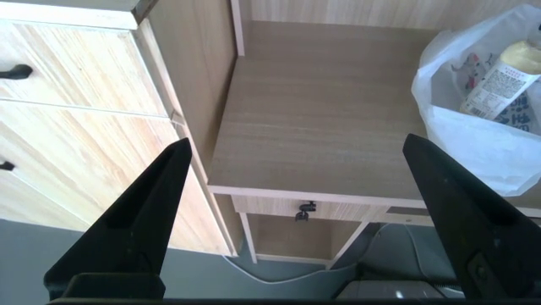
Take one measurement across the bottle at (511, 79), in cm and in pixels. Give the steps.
True size ≈ 6.3 cm
Edges: (495, 62), (522, 91)
Apparent size = √((522 − 495)² + (91 − 62)²) = 40 px
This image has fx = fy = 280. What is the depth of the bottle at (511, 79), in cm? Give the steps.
Distance = focal length × true size ÷ apparent size = 280 × 6.3 ÷ 40 = 44.1 cm
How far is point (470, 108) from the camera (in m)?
0.52
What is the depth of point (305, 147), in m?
0.49
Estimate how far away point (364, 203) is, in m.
0.46
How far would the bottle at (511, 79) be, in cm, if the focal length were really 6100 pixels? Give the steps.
Distance = focal length × true size ÷ apparent size = 6100 × 6.3 ÷ 40 = 960.8 cm
